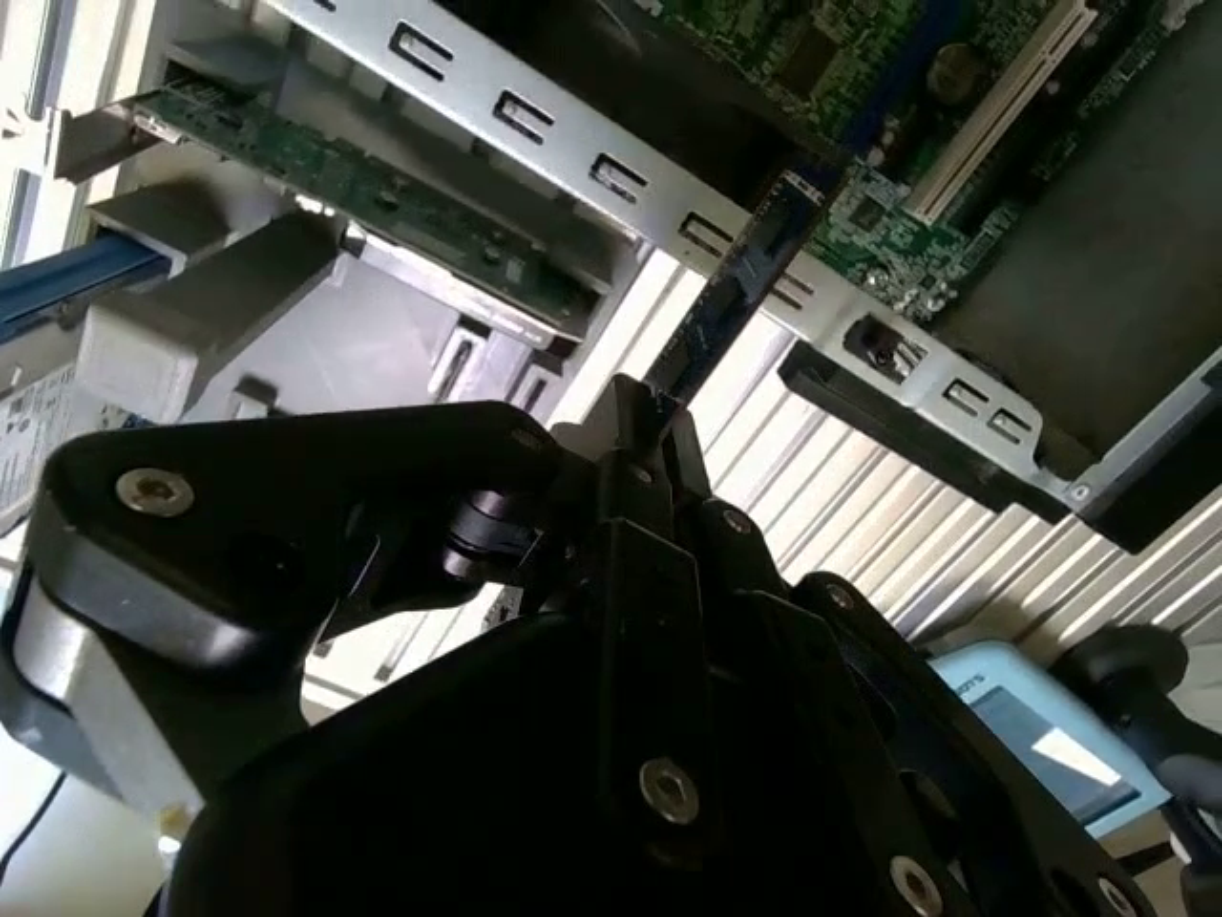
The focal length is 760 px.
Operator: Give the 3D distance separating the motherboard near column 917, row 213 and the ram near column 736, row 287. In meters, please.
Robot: Roughly 0.20 m.
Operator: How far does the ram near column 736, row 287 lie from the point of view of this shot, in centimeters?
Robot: That's 14 cm.
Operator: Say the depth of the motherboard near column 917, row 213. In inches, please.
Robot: It's 12 in away.
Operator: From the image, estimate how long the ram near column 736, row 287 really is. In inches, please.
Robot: 2 in.
